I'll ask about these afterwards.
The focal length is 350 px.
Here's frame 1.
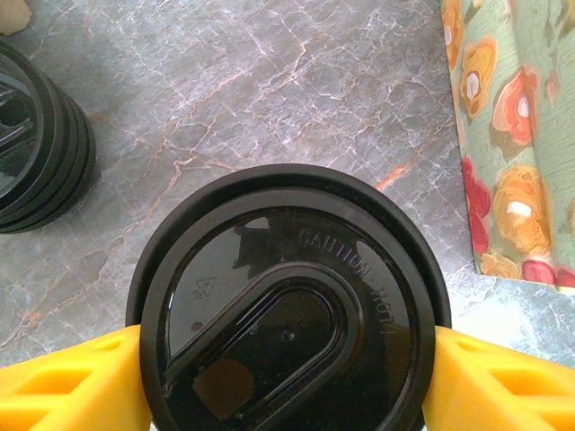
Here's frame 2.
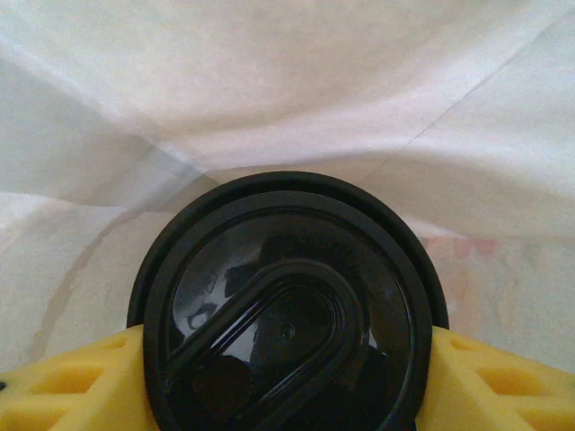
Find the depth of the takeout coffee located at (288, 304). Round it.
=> Maybe 3 in.
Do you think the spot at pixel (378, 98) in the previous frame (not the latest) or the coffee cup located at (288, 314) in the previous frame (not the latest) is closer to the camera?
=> The nearer one is the coffee cup located at (288, 314) in the previous frame (not the latest).
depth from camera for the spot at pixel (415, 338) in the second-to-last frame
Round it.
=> Roughly 3 in.
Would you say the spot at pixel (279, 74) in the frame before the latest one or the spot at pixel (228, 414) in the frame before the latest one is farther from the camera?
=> I'd go with the spot at pixel (279, 74) in the frame before the latest one.
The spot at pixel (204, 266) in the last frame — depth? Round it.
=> It's 3 in away.
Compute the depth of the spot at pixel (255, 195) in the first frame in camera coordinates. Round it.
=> 3 in.
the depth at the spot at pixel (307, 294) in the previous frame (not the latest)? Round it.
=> About 3 in from the camera.
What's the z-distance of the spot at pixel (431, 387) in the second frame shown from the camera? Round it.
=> About 3 in from the camera.
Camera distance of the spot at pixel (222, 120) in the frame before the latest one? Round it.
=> 8 in.
